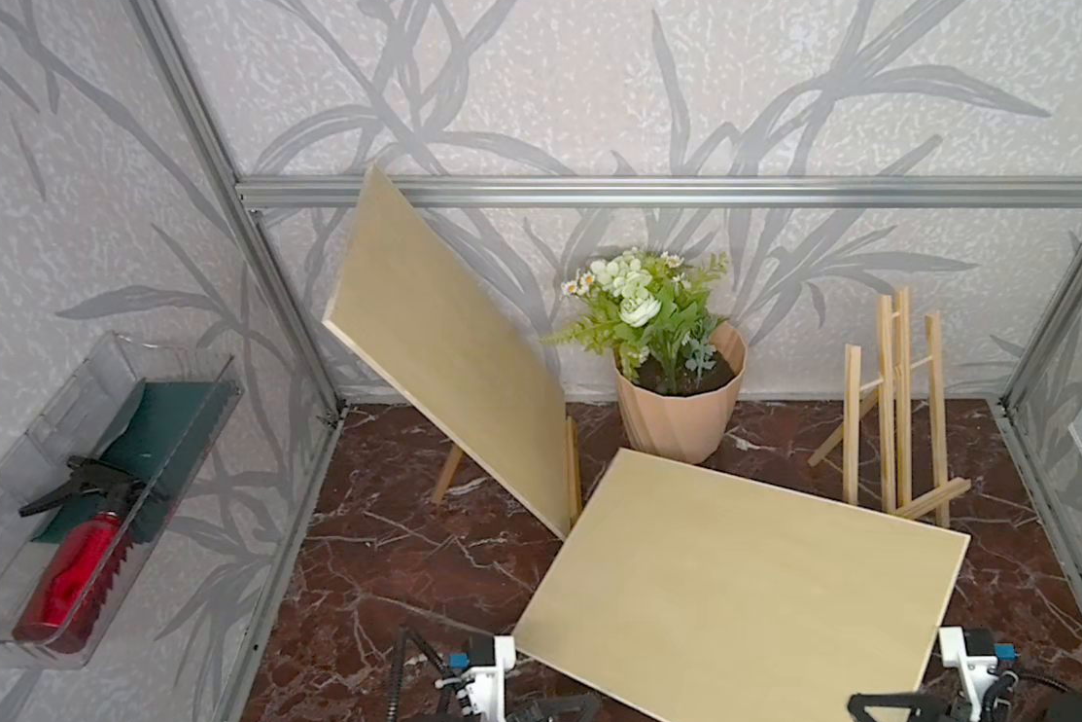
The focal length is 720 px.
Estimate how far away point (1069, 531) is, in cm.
111.2
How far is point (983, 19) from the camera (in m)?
0.826
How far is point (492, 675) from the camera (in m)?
0.695
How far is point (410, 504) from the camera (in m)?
1.093
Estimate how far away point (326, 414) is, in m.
1.253
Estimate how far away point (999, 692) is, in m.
0.640
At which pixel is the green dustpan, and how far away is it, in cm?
(154, 451), 72.6 cm
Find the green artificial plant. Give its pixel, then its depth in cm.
(658, 312), 93.2 cm
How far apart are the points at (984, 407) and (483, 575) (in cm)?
88.3
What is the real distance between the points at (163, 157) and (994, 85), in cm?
100.5
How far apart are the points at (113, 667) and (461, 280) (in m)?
0.657
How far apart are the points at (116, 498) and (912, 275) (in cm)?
104.6
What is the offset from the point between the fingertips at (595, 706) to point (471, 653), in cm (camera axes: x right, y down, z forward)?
-11.7, -6.8, -4.7
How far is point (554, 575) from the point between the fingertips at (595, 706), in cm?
20.7
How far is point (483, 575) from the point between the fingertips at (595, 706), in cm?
33.6
